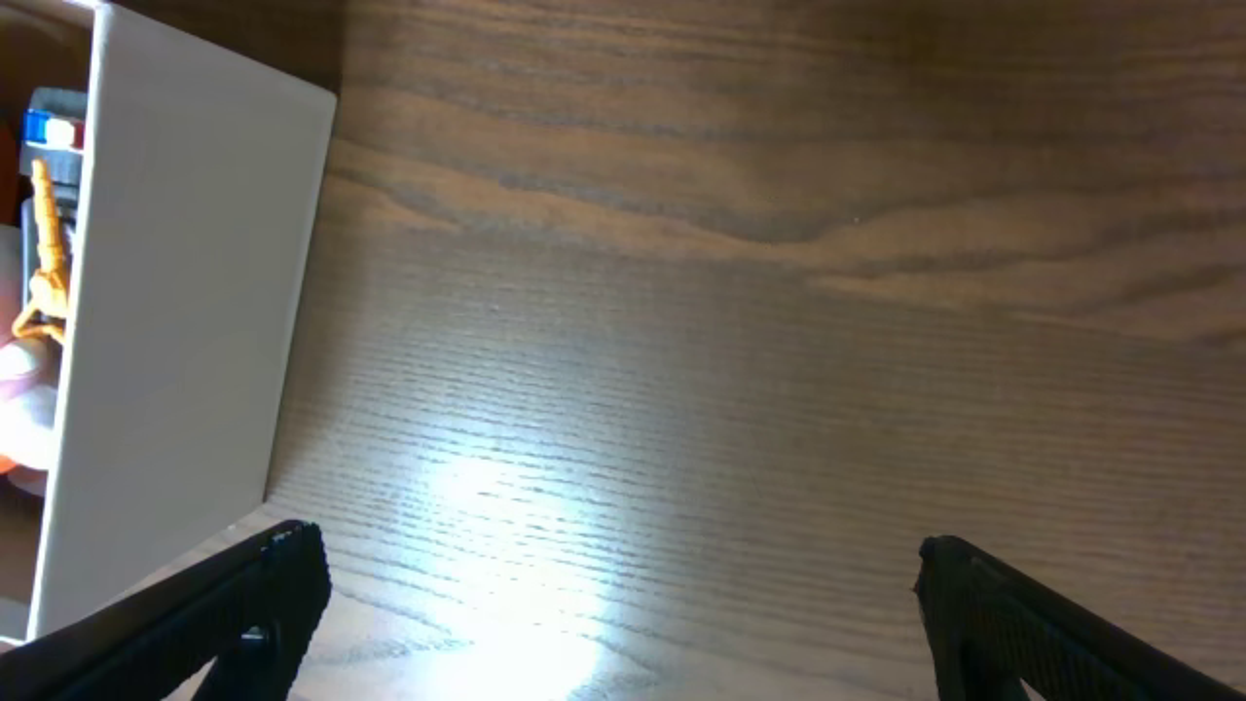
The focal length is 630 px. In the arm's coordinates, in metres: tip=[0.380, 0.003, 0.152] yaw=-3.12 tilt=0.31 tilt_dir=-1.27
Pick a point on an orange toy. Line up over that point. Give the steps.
Orange toy: pixel (49, 283)
Going straight down, the gripper lands at: (654, 379)
Gap right in the picture ≈ -0.195 m
Gap up in the picture ≈ 0.039 m
Picture right, in the arm's axes = (cos(yaw), sin(yaw)) = (cos(-3.12), sin(-3.12)) = (-1.000, -0.022)
Picture up, in the arm's axes = (-sin(yaw), cos(yaw)) = (0.022, -1.000)
Move = gap right × picture right + gap up × picture up = -0.195 × (-1.000, -0.022) + 0.039 × (0.022, -1.000) = (0.196, -0.035) m
Target = tip + move = (0.380, 0.003) + (0.196, -0.035) = (0.576, -0.032) m
Distance to move = √(0.196² + (-0.035)²) = 0.199 m
Lined up already (within 0.02 m)? 0.199 ≥ 0.02, so no
